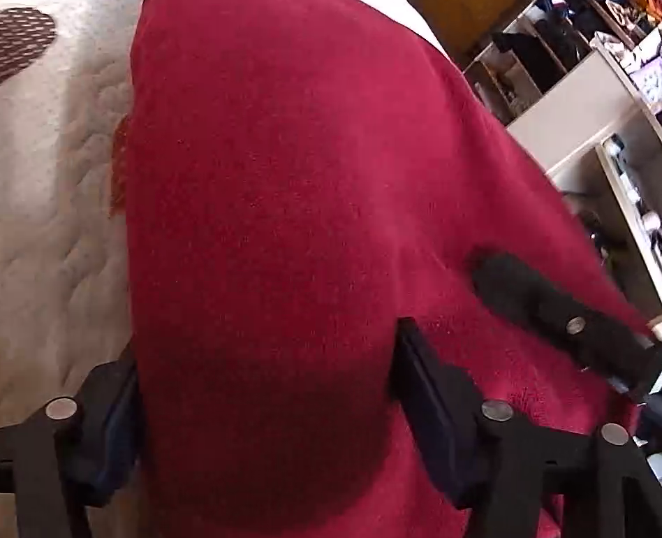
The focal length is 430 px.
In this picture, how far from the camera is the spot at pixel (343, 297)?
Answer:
4.2 inches.
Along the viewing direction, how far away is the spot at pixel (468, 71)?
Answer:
79.9 inches.
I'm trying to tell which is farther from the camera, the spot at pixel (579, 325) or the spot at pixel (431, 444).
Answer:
The spot at pixel (579, 325).
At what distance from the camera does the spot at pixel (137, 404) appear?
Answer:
3.4 inches.
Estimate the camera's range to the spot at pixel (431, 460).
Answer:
3.4 inches.
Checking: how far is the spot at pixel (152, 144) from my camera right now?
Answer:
3.9 inches.
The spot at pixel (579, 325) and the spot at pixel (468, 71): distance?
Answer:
89.3 inches.
